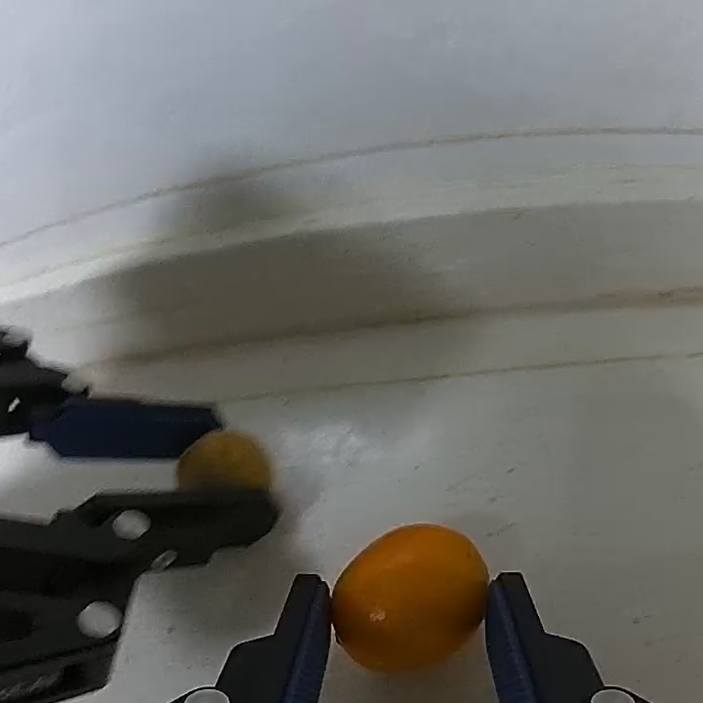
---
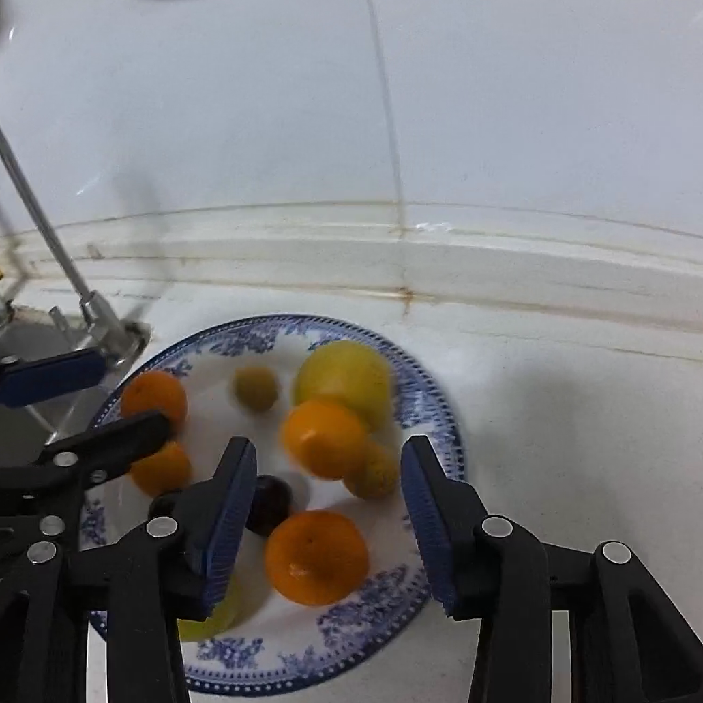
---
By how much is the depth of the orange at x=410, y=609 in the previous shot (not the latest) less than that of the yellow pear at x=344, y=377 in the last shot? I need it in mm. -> 71 millimeters
